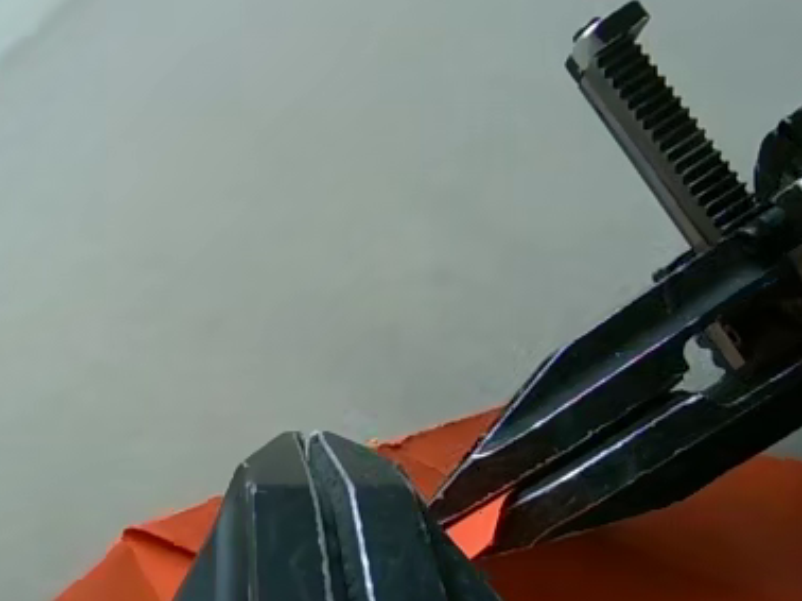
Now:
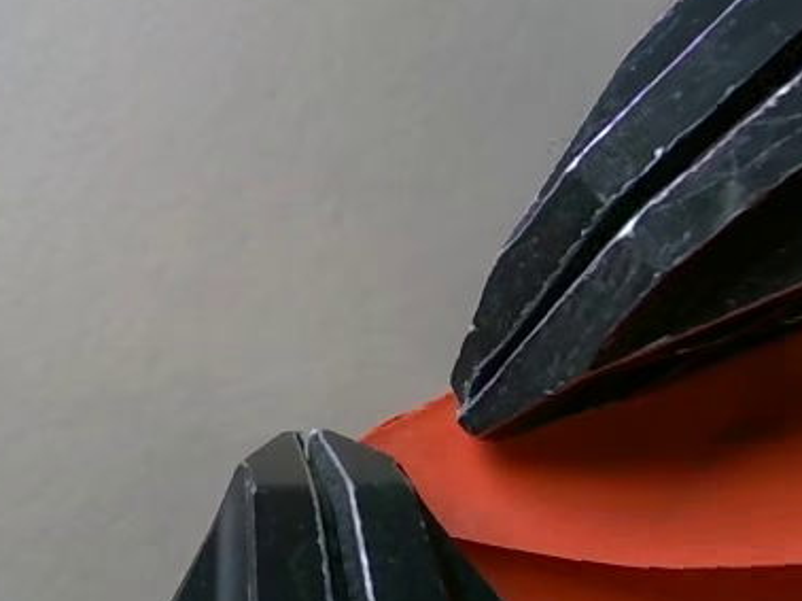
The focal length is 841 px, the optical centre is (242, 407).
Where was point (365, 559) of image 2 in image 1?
on the gripper
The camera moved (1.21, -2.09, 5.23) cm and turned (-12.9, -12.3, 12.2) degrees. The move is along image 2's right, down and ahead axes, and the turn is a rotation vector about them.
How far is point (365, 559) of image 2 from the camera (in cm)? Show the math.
Same point in image 1: it moves with the camera, so can't triangulate
Depth ≈ 6.9 cm
